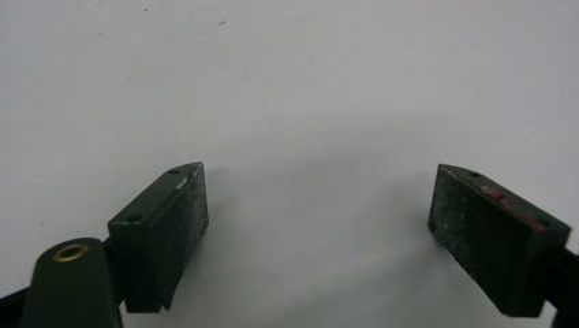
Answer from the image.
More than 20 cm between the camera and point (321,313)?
No
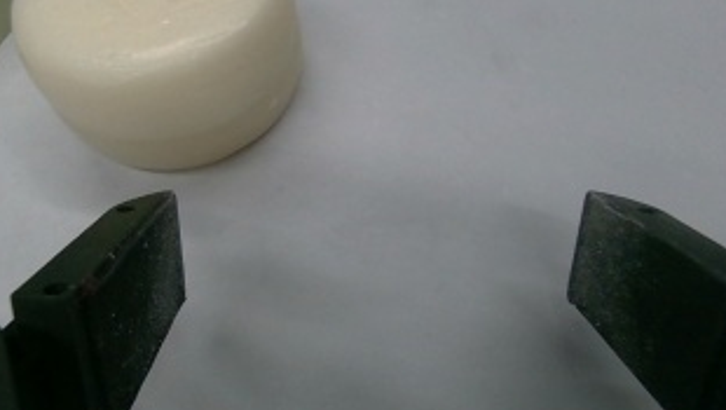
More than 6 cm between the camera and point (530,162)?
Yes
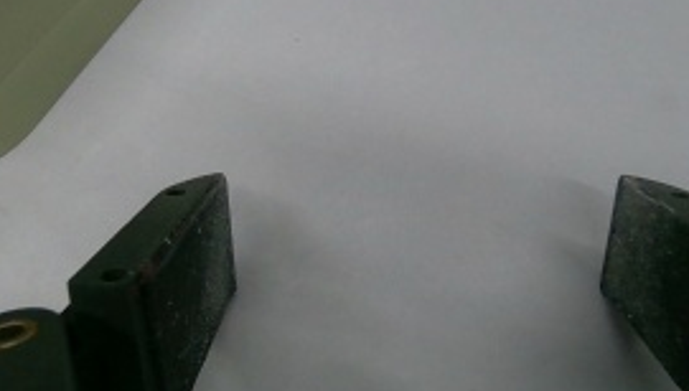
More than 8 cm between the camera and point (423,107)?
Yes
